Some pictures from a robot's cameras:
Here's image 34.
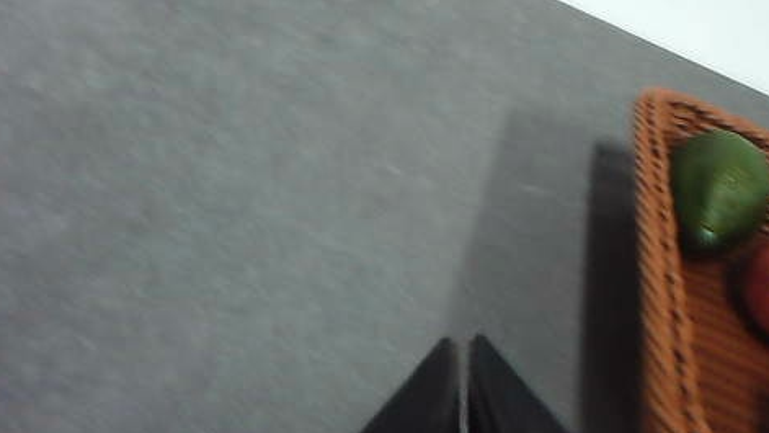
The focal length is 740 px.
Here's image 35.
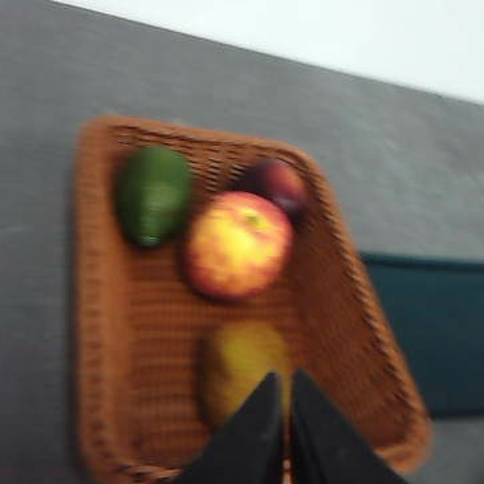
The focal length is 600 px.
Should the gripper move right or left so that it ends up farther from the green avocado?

Right

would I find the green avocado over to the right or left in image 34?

Right

